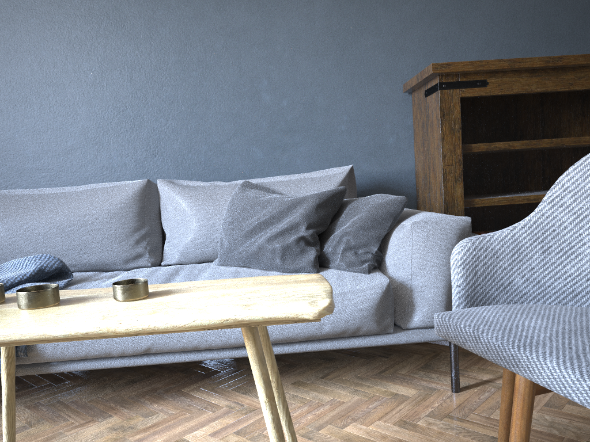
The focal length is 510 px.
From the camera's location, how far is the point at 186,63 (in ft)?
8.00

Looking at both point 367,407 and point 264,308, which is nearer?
point 264,308

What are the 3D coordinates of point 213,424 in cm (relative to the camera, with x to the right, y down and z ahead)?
(-26, 61, 160)

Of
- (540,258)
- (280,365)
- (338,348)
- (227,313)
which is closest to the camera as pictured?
(227,313)

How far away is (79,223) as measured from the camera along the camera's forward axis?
210 cm

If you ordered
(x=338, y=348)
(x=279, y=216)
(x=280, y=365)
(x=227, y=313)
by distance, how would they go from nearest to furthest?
(x=227, y=313) < (x=338, y=348) < (x=279, y=216) < (x=280, y=365)

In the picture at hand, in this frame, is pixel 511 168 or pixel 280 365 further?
pixel 511 168

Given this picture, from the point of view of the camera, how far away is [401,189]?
8.34ft

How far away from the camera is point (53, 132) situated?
244 centimetres

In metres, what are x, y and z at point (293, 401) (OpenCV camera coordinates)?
(0.00, 0.58, 1.73)

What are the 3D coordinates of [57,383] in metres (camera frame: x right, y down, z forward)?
(-0.95, 0.62, 2.05)

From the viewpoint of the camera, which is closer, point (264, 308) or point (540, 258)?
point (264, 308)

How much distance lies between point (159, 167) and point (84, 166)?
358 mm

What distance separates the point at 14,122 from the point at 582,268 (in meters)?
2.43

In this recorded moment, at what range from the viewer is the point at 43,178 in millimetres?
2459

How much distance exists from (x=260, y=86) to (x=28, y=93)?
43.2 inches

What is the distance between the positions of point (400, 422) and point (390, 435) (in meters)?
0.09

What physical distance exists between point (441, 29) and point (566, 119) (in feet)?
2.49

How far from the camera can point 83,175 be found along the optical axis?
2.47 m

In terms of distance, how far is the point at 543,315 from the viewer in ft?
3.65

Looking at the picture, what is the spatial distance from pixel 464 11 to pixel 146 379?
7.27ft

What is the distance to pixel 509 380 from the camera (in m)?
1.24

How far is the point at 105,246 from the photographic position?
211 centimetres
